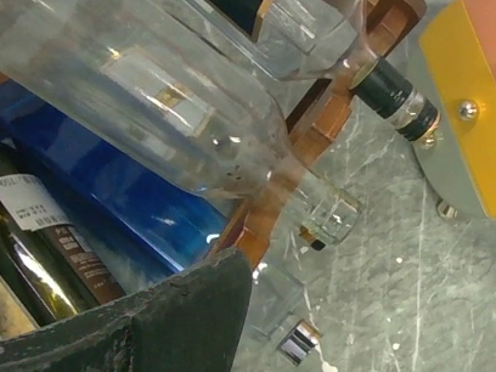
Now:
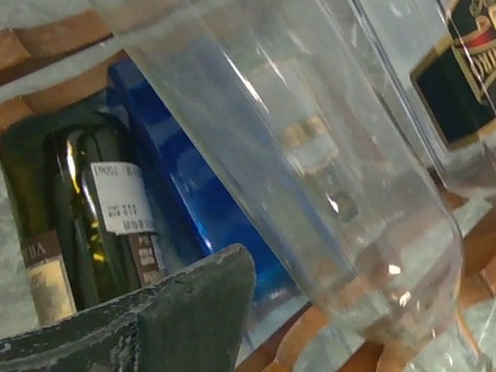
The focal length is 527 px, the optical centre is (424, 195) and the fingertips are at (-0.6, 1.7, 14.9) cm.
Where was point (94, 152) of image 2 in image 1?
out of view
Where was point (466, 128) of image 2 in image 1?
[250, 15]
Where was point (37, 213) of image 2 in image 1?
out of view
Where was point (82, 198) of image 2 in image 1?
out of view
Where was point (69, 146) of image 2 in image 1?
out of view
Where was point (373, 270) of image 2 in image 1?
[219, 143]
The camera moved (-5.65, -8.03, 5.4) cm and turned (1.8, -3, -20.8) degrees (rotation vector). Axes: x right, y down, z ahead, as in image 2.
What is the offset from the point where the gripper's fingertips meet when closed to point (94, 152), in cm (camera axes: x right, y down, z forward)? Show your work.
In image 1: out of view, so can't triangulate
Depth by eye ≈ 31.7 cm
Right of the camera ≈ -20.1 cm
Down from the camera ≈ -2.6 cm
From the fingertips = (right, down, depth) - fingertips = (-20.1, -2.6, 31.7) - (-0.6, 1.7, 14.9) = (-19.5, -4.3, 16.8) cm
Between the fingers? no
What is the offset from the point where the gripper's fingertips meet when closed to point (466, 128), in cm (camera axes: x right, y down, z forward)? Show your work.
In image 1: (250, 15)
Lens distortion: small
With the camera's turn undone = (250, 15) rotated by (-1.8, 3, 20.8) degrees = (351, -9)
Disparity in y = -9 - 128 = -137 px
Pixels from centre = -9 - 195 = -204 px
Depth = (focal length * move down - pixels from centre * move ahead) / disparity = (527 * (-8.03) - (-204) * 5.4) / (-137) = (-4231.81 - (-1101.6)) / (-137) = -3130.21 / (-137) = 22.8 cm
Right of the camera = (x - centre x) * depth / focal length = (466 - 424) * 22.8 / 527 = 1.8 cm
Down from the camera = (y - centre y) * depth / focal length = (128 - 195) * 22.8 / 527 = -2.9 cm
From the fingertips = (right, down, depth) - fingertips = (1.8, -2.9, 22.8) - (-0.6, 1.7, 14.9) = (2.4, -4.6, 7.9) cm
Between the fingers? no
